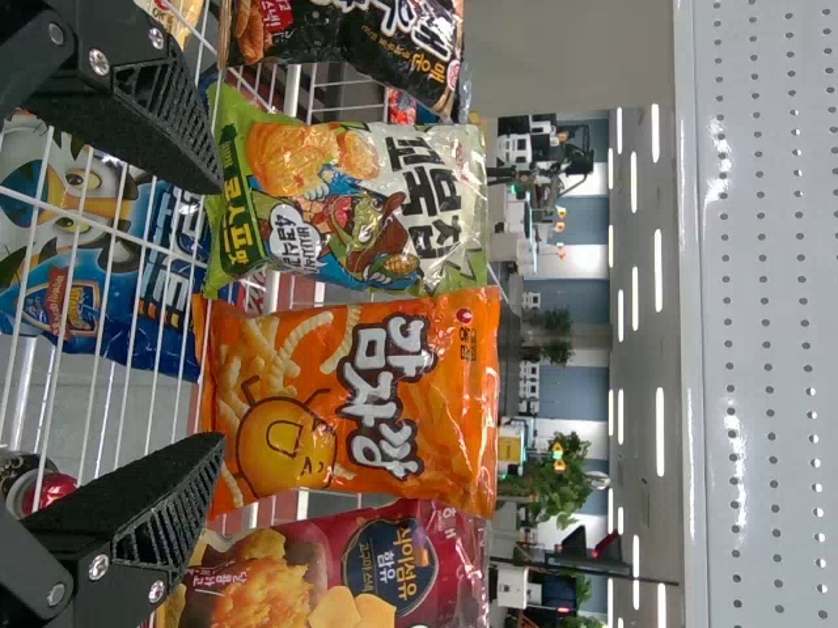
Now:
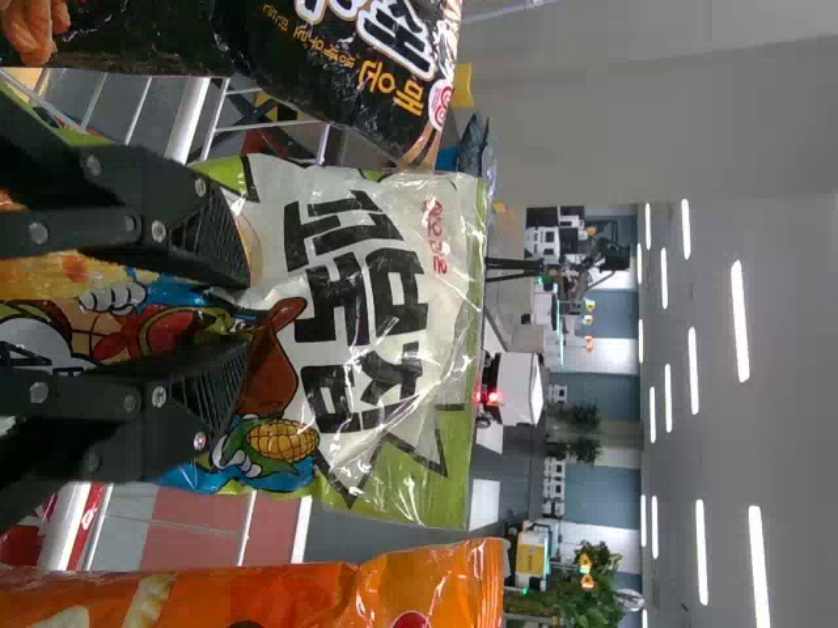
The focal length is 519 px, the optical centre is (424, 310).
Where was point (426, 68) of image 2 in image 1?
[445, 54]
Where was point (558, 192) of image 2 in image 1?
[532, 105]
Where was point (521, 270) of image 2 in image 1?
[495, 177]
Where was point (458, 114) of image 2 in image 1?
hidden
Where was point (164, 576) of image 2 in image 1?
[353, 304]
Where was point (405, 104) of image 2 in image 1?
[435, 76]
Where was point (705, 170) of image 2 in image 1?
[662, 79]
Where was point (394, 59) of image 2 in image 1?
[430, 52]
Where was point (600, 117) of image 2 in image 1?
[566, 30]
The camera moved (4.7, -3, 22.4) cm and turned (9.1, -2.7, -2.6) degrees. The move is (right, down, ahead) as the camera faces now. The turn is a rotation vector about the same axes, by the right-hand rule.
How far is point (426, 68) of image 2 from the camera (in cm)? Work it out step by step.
Match in image 1: (445, 54)
Lens distortion: small
Without the rotation = (445, 54) rotated by (-9.1, 2.7, 2.6) degrees = (477, 151)
Parallax in y = 151 - 68 = 83 px
Pixels from centre = 151 - 310 = -159 px
Depth = (focal length × move down - pixels from centre × move ahead) / parallax = (519 × (-3) - (-159) × 22.4) / 83 = (-1557 - (-3561.6)) / 83 = 2004.6 / 83 = 24.2 cm
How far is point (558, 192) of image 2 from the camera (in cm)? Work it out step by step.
Match in image 1: (532, 105)
Lens distortion: small
Without the rotation = (532, 105) rotated by (-9.1, 2.7, 2.6) degrees = (559, 199)
Parallax in y = 199 - 192 = 7 px, too small to triangulate
Depth ≈ 200.7 cm
